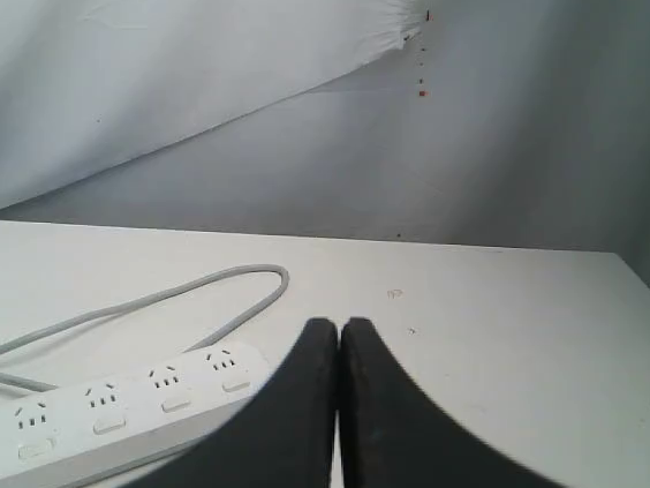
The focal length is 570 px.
I'd like the distance from the camera to the spot at pixel (605,448). (Unit: centimetres) Reply in plain English.
Answer: The spot at pixel (605,448) sits about 41.2 cm away.
I'd like the distance from the camera to the spot at pixel (541,190). (Unit: centimetres) Reply in plain English.
Answer: The spot at pixel (541,190) sits about 97.4 cm away.
I'd like the distance from the camera to the spot at pixel (131,140). (Unit: centimetres) Reply in plain English.
Answer: The spot at pixel (131,140) sits about 87.4 cm away.
I'd like the distance from the camera to the spot at pixel (577,110). (Unit: centimetres) Reply in plain English.
Answer: The spot at pixel (577,110) sits about 90.4 cm away.
I'd like the distance from the camera to the spot at pixel (507,212). (Unit: centimetres) Reply in plain English.
Answer: The spot at pixel (507,212) sits about 100.9 cm away.
I'd like the distance from the camera to the spot at pixel (582,280). (Unit: centimetres) Reply in plain English.
Answer: The spot at pixel (582,280) sits about 64.8 cm away.
